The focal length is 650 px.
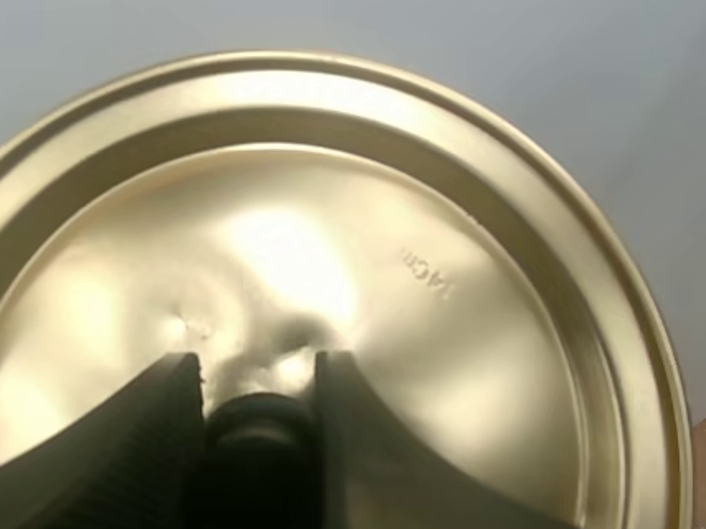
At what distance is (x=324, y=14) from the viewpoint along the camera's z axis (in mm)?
316

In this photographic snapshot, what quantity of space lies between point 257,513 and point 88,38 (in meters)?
0.241

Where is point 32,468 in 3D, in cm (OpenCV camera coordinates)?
(-3.9, 2.5, 7.8)

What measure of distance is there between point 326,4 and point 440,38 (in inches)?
2.77

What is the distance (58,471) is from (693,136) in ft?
1.609

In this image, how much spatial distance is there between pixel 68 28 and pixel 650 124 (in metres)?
0.370

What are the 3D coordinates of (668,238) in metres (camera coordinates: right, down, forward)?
(0.244, -0.020, 0.501)

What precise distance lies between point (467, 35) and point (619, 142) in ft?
0.492

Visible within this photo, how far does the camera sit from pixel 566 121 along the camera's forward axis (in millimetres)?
410

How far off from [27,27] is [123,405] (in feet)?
0.766

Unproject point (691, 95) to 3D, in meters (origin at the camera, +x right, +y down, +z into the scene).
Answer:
(0.235, -0.118, 0.444)

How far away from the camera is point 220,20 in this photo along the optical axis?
0.298m

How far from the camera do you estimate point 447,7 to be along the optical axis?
342mm

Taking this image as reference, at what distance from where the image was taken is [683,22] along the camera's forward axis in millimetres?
413

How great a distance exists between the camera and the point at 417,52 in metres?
0.346

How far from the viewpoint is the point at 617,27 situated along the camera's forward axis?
394mm

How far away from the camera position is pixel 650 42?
1.344ft

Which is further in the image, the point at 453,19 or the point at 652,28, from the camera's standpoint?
the point at 652,28

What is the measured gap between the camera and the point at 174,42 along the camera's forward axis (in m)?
0.294
